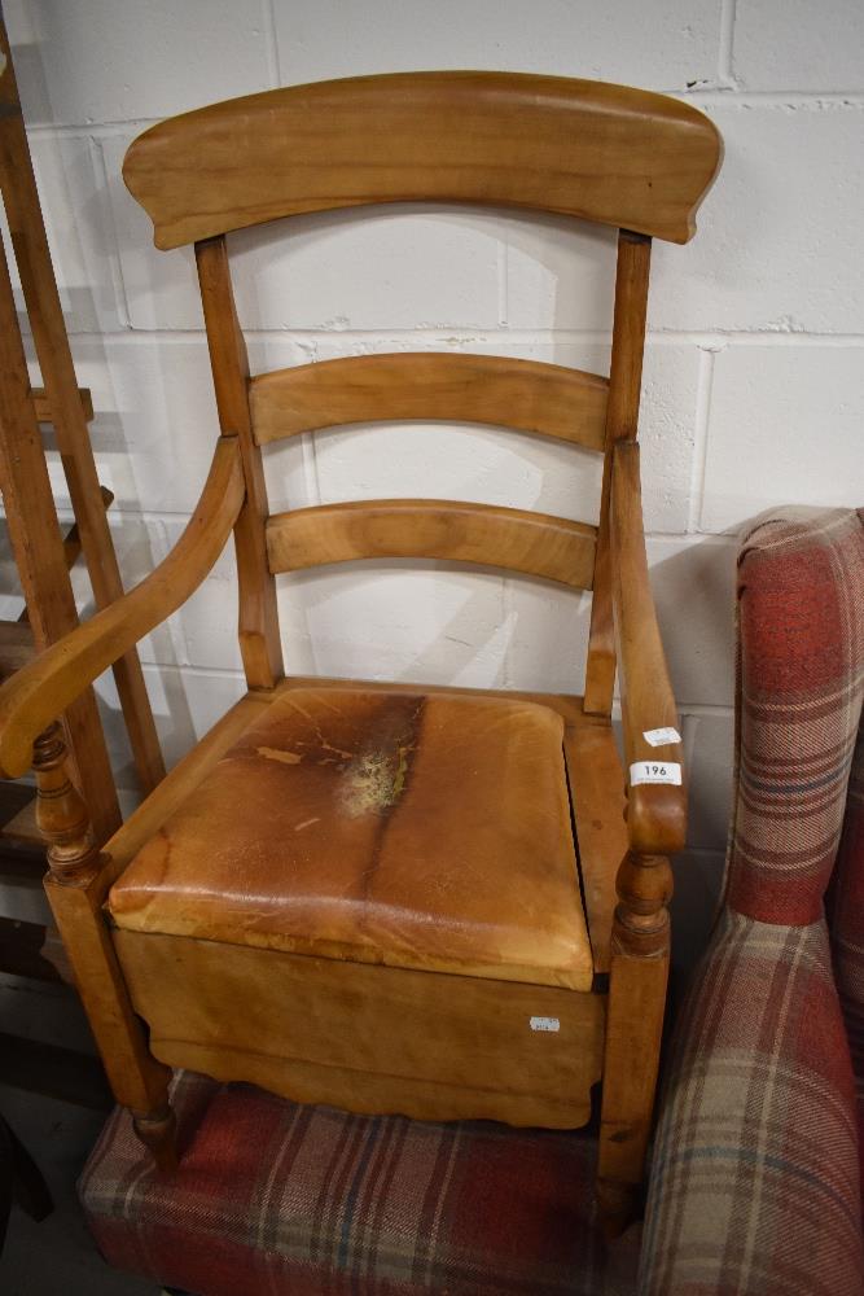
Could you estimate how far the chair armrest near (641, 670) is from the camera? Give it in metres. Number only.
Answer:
0.922
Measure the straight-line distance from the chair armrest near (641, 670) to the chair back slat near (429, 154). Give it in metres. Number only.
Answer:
0.567
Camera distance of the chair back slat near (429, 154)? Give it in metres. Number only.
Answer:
1.113
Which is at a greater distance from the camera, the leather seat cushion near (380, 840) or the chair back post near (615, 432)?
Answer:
chair back post
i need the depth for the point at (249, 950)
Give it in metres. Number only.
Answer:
1.009
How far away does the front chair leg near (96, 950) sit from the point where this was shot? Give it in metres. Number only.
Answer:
1.045
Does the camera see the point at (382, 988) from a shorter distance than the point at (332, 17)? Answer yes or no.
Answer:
Yes.
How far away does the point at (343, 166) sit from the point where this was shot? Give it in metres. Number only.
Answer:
1.132
